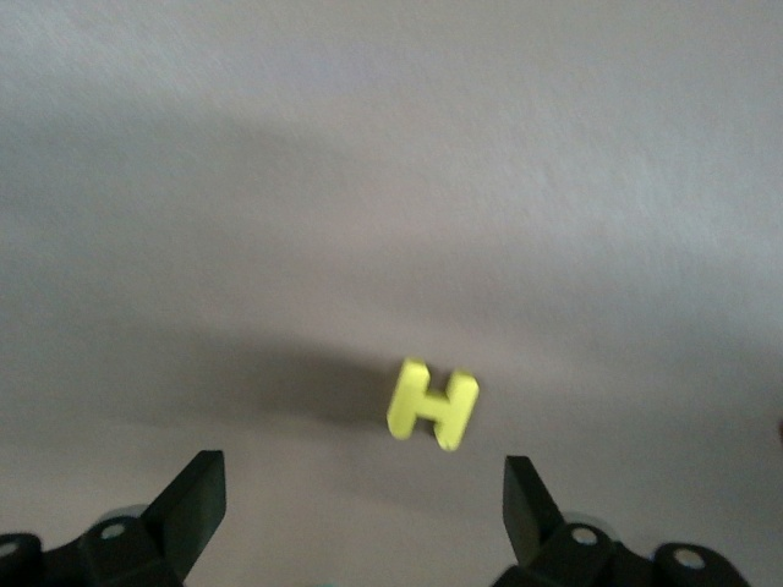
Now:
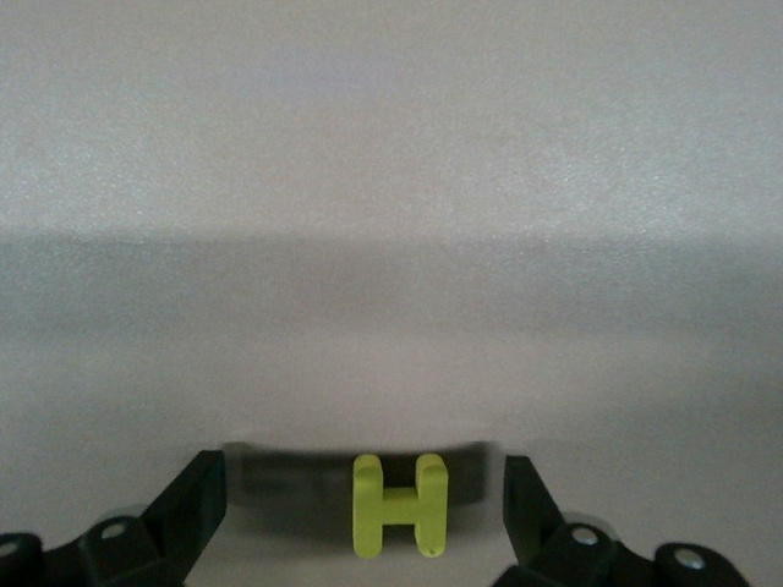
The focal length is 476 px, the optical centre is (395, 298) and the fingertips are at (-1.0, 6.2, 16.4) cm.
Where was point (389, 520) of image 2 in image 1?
[422, 412]
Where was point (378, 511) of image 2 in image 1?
[416, 402]
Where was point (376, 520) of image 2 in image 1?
[412, 409]
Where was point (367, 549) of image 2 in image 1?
[400, 430]
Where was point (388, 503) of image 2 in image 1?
[426, 398]
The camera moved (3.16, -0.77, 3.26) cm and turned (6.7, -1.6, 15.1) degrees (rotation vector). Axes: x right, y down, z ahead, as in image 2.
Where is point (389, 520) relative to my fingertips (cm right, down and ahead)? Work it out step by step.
Match in image 1: (422, 412)
Lens distortion: small
With the camera's turn undone = (422, 412) rotated by (-6.7, 1.6, -15.1) degrees = (474, 459)
Parallax in x = 474 − 389 = 85 px
Pixels from centre = 474 − 395 = 79 px
Depth = (focal length × move right − pixels from centre × move ahead) / parallax = (476 × 3.16 − 79 × 3.26) / 85 = (1504.16 − 257.54) / 85 = 1246.62 / 85 = 14.7 cm
Right of the camera = (x − centre x) × depth / focal length = (389 − 395) × 14.7 / 476 = -0.2 cm
Down from the camera = (y − centre y) × depth / focal length = (520 − 298) × 14.7 / 476 = 6.9 cm
From the fingertips = (right, down, depth) − fingertips = (-0.2, 6.9, 14.7) − (-1.0, 6.2, 16.4) = (0.8, 0.7, -1.7) cm
Is that point where the fingertips would close? yes
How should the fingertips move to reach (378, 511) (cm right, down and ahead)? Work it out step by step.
Match in image 1: (416, 402)
Lens distortion: small
With the camera's turn undone = (416, 402) rotated by (-6.7, 1.6, -15.1) degrees = (465, 451)
Parallax in x = 465 − 378 = 87 px
Pixels from centre = 465 − 395 = 70 px
Depth = (focal length × move right − pixels from centre × move ahead) / parallax = (476 × 3.16 − 70 × 3.26) / 87 = (1504.16 − 228.2) / 87 = 1275.96 / 87 = 14.7 cm
Right of the camera = (x − centre x) × depth / focal length = (378 − 395) × 14.7 / 476 = -0.5 cm
Down from the camera = (y − centre y) × depth / focal length = (511 − 298) × 14.7 / 476 = 6.6 cm
From the fingertips = (right, down, depth) − fingertips = (-0.5, 6.6, 14.7) − (-1.0, 6.2, 16.4) = (0.5, 0.4, -1.7) cm
Is that point where the fingertips would close? yes
